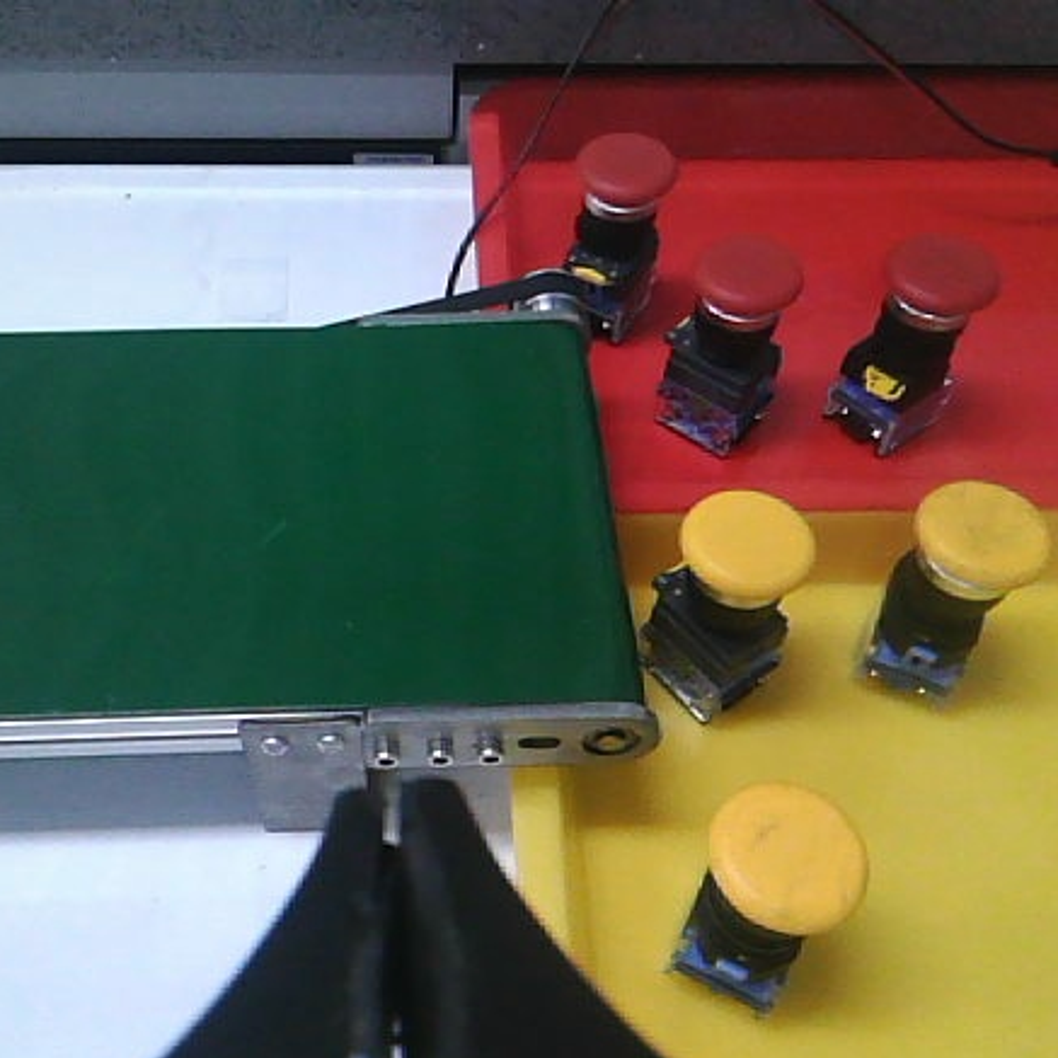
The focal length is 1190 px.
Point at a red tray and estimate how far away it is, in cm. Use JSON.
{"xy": [841, 168], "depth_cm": 56.6}
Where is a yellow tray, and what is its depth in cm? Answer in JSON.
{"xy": [986, 1015], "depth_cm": 33.5}
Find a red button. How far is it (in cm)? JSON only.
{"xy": [943, 277], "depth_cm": 40.5}
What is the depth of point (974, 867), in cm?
36.1
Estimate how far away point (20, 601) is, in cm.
34.1
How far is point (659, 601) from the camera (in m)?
0.379
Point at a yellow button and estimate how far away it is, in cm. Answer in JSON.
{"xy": [785, 853], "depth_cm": 28.7}
